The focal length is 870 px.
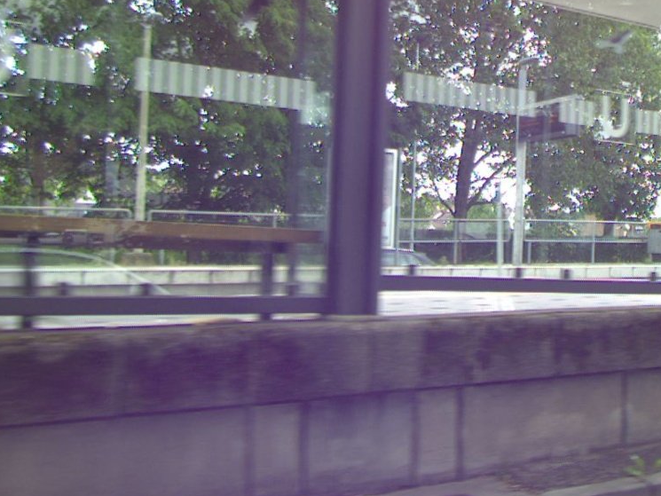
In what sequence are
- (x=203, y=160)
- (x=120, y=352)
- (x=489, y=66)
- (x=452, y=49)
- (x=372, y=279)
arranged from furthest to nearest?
1. (x=452, y=49)
2. (x=489, y=66)
3. (x=203, y=160)
4. (x=372, y=279)
5. (x=120, y=352)

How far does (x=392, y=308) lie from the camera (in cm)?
517

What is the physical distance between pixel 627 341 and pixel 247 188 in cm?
2580

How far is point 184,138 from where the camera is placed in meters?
27.1

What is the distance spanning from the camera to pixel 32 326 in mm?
4151

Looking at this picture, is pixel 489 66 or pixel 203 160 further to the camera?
pixel 489 66

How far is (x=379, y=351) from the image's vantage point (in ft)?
14.5

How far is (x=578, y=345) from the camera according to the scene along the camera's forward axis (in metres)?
4.97

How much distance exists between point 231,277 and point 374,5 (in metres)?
9.22

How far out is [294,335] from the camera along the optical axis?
4241mm

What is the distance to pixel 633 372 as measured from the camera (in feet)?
17.4

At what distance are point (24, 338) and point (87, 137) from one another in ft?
66.5

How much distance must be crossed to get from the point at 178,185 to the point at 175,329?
26.1 meters

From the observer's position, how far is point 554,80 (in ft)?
93.7

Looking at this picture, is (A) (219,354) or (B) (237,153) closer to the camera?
(A) (219,354)

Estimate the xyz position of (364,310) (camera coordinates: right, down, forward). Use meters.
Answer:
(0.18, 0.31, 4.54)

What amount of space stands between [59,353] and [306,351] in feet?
3.65

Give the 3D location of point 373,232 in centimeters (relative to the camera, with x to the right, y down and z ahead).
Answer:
(23, -8, 453)

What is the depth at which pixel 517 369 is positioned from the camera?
4746 millimetres

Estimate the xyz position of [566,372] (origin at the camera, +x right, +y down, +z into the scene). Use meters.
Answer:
(1.39, 0.70, 5.04)

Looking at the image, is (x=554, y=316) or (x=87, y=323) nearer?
(x=87, y=323)

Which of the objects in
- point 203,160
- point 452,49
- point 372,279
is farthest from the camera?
point 452,49

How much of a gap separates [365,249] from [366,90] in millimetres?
805
